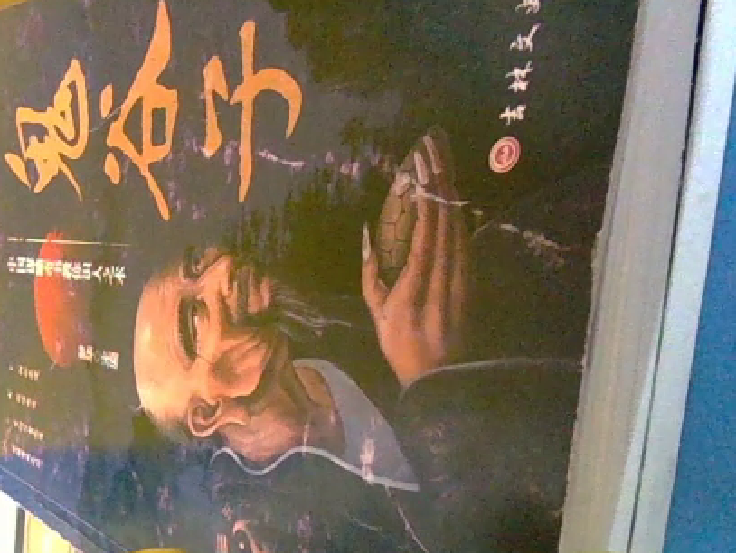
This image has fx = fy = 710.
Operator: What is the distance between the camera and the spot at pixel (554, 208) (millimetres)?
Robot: ~87 millimeters.
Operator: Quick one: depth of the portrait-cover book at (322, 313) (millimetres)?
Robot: ~116 millimeters.
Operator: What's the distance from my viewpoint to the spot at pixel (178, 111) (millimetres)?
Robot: ~150 millimeters.
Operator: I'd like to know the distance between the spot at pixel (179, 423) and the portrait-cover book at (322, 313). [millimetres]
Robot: ~50 millimeters.
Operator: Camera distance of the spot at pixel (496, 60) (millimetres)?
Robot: ~94 millimeters.
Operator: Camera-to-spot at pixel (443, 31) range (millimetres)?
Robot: ~101 millimeters.
